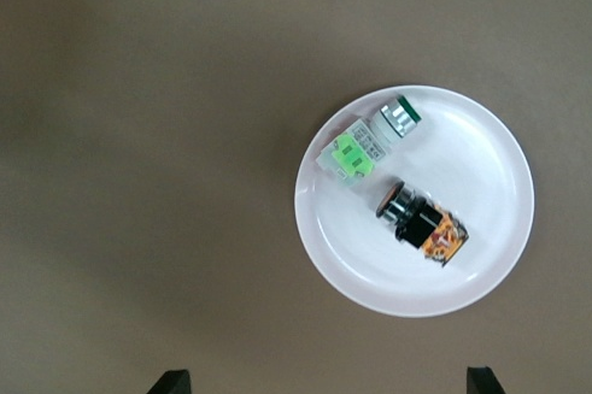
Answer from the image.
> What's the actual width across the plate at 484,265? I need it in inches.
7.3 inches
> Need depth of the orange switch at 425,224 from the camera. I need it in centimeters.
35.3 centimeters
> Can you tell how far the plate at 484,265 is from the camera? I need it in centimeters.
37.9 centimeters
